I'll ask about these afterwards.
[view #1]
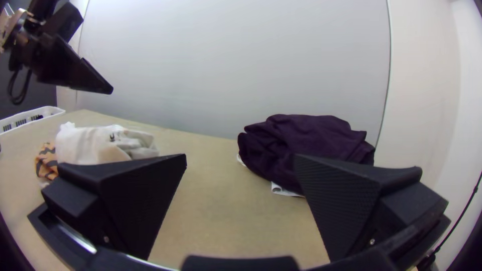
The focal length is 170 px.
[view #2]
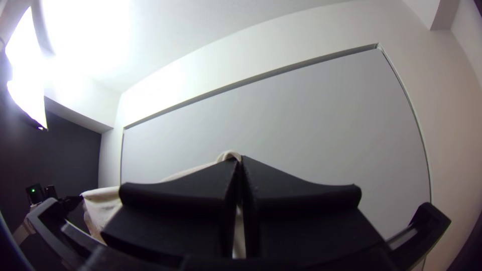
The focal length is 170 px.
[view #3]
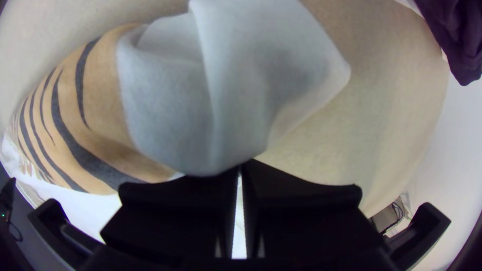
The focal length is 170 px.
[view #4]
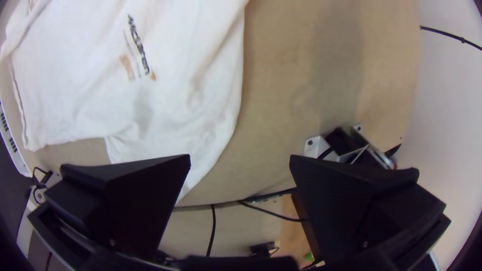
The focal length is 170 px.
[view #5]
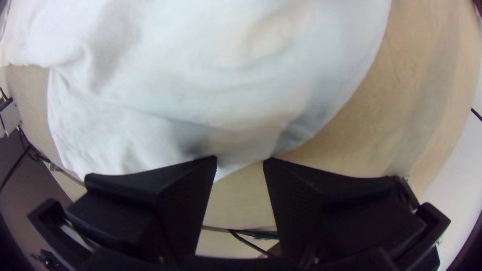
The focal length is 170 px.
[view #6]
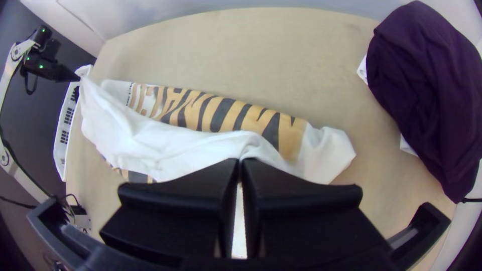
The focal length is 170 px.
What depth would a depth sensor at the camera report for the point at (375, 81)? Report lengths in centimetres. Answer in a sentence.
It's roughly 18.1 cm from the lens.
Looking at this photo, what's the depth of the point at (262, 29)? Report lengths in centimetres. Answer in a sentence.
That's 30.1 cm.
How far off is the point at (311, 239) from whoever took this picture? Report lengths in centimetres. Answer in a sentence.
It's roughly 3.2 cm from the lens.
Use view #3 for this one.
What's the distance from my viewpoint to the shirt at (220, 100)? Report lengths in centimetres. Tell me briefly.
Somewhere near 8.8 cm.
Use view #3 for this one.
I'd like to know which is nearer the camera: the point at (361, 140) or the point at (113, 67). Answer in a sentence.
That's the point at (113, 67).
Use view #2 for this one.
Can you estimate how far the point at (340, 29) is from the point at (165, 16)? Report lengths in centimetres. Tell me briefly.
Roughly 107.8 cm.
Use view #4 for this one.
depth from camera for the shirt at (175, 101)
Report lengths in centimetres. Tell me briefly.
Around 19.5 cm.
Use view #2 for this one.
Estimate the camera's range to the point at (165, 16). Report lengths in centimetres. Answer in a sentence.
The point at (165, 16) sits about 90.6 cm away.
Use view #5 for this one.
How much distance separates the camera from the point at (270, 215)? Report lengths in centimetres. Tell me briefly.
Roughly 15.3 cm from the viewpoint.
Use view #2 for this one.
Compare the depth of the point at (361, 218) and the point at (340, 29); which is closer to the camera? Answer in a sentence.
The point at (361, 218) is closer.
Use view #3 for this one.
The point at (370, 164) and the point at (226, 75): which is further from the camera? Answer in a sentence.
The point at (370, 164) sits farther back.
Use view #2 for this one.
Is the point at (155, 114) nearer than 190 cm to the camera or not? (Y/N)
Y.
